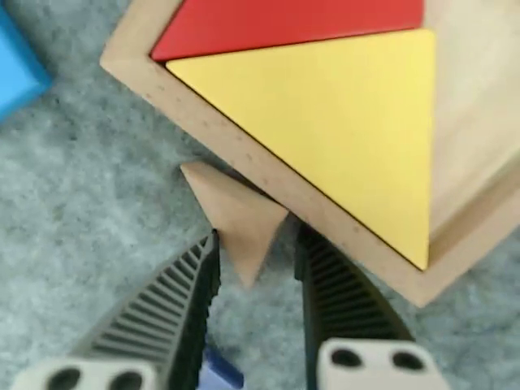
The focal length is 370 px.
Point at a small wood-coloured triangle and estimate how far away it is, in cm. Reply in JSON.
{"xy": [236, 211], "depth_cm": 11.4}
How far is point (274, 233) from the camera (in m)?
0.115
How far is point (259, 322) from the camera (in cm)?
13.6
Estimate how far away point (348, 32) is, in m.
0.096
